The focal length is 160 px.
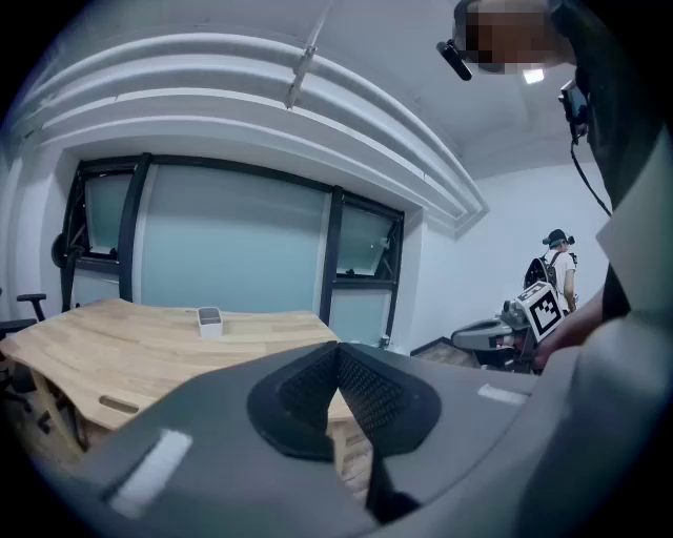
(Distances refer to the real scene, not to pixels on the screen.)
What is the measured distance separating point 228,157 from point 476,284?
317.0cm

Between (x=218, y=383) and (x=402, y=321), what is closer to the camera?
(x=218, y=383)

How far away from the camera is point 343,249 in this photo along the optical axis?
5.931 feet

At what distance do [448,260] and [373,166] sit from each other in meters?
1.707

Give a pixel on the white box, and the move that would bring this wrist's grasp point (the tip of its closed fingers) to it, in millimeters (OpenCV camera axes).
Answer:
(209, 322), offset (-543, 183, 438)

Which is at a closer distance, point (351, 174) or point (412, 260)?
point (351, 174)

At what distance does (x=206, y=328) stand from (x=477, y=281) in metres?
2.831

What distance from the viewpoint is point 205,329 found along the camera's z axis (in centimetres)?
49.9

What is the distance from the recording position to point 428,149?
3.578 feet

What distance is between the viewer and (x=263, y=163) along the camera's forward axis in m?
1.089

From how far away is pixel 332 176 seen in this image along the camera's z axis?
4.146ft

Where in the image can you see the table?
[127, 347]

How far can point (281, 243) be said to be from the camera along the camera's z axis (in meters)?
1.329

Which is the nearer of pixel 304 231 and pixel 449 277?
pixel 304 231

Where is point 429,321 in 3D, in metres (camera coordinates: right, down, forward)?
(1.255, 0.732, 1.888)

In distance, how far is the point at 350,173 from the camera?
1207 millimetres

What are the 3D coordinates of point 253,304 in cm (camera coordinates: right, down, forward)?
(-70.4, 32.3, 125.3)

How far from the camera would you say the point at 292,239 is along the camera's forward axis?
1.375 metres

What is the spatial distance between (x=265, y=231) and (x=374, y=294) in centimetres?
136.9
